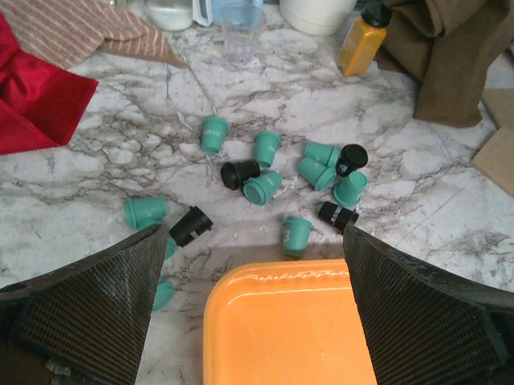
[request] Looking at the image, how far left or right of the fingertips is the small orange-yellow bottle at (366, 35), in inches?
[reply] 6.6 inches right
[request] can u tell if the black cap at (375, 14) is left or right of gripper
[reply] right
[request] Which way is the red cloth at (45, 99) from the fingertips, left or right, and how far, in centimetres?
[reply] 27.6 centimetres left
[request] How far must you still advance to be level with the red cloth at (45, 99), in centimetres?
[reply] 28.0 centimetres
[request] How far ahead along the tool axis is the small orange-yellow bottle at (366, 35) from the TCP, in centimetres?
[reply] 39.2 centimetres
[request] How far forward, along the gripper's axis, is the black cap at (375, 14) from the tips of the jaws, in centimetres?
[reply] 40.2 centimetres
